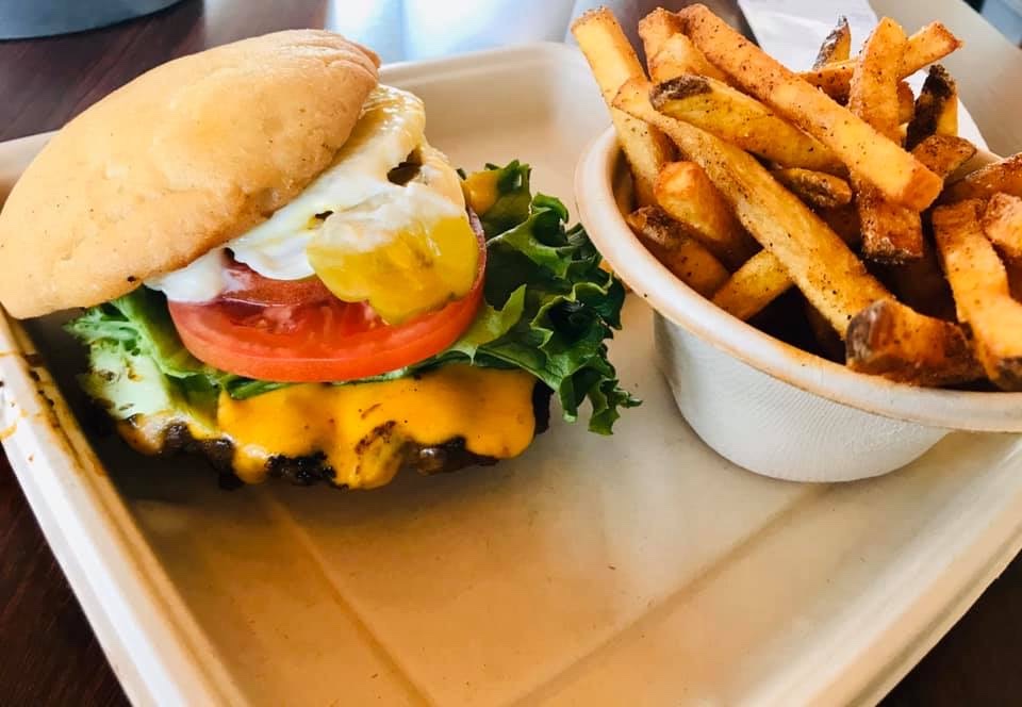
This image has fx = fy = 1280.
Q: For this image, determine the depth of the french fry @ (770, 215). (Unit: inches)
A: 12.3 in
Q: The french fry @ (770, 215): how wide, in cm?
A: 1.4 cm
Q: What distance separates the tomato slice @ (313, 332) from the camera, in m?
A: 0.342 m
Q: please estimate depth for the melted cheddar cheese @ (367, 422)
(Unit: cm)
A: 34.8 cm
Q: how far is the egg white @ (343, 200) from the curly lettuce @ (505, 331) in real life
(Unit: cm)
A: 5.9 cm
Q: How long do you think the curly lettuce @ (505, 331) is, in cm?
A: 15.0 cm
